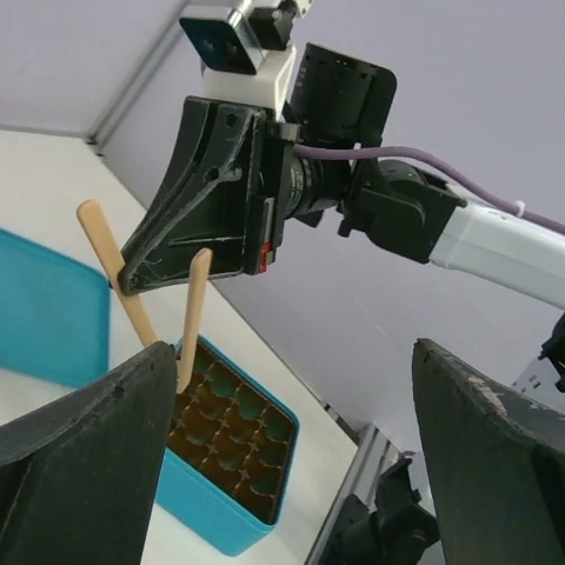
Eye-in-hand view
Would a 0.08 m advance of the TCP along its approach vector fall short of the teal box at (233, 426)? True or false? Answer: True.
lateral delta fingertips to the teal box at (233, 426)
I need it in m. Answer: 0.068 m left.
